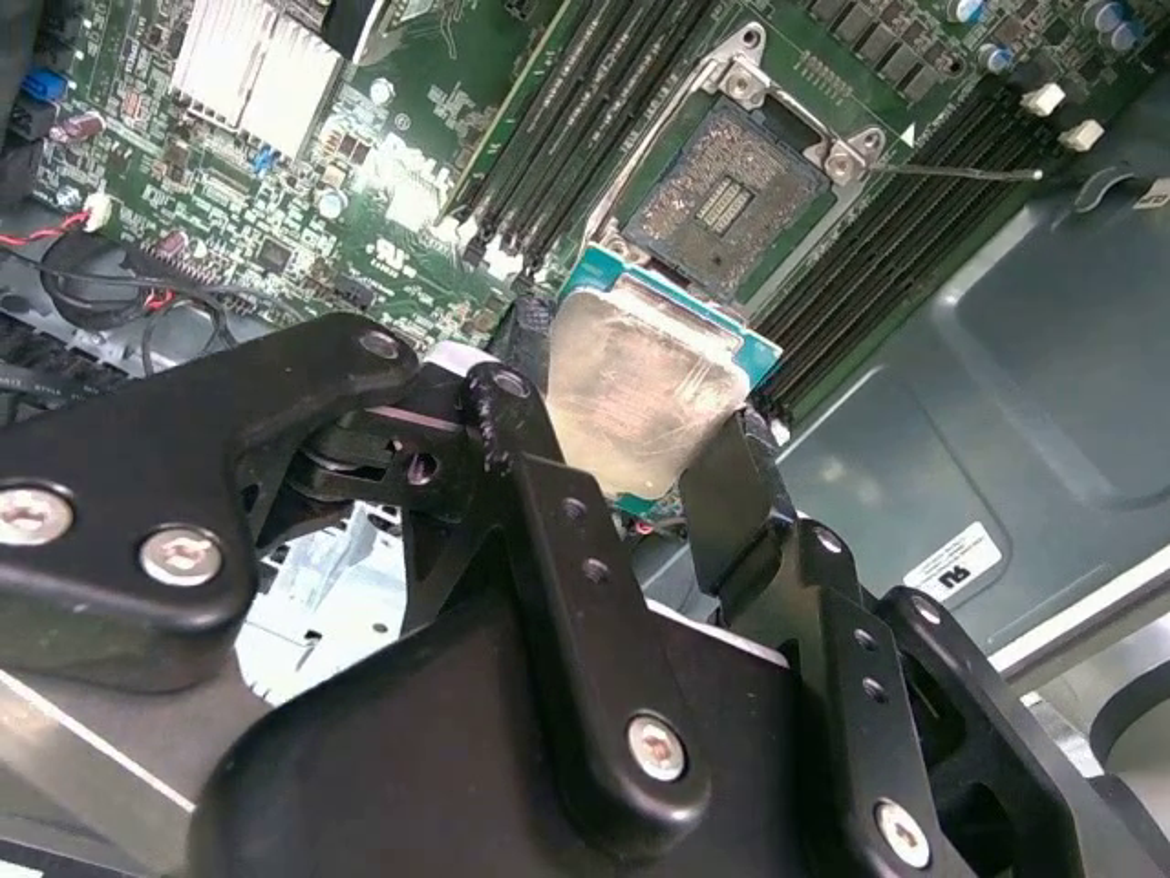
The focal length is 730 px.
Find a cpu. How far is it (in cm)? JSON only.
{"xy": [638, 394], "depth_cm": 14.6}
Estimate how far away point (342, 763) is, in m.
0.055
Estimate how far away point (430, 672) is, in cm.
6.6
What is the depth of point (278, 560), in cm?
29.8
